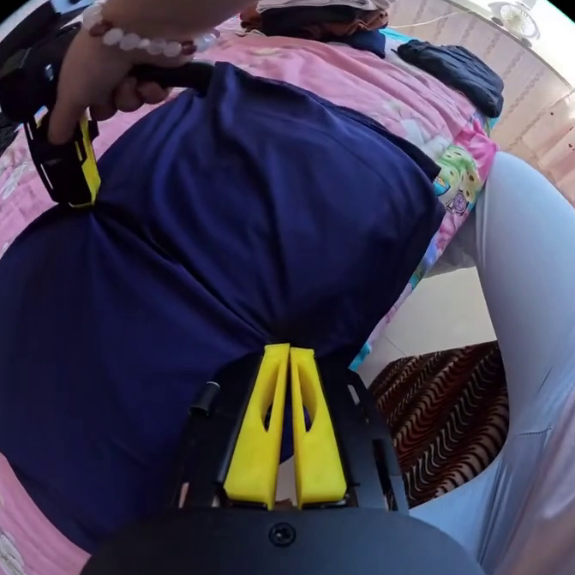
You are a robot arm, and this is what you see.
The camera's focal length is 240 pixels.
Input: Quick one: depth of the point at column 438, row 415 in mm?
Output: approximately 297 mm
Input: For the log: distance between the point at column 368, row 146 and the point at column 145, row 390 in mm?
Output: approximately 269 mm
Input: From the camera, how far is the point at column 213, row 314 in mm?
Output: approximately 150 mm
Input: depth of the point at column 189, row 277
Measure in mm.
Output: approximately 154 mm
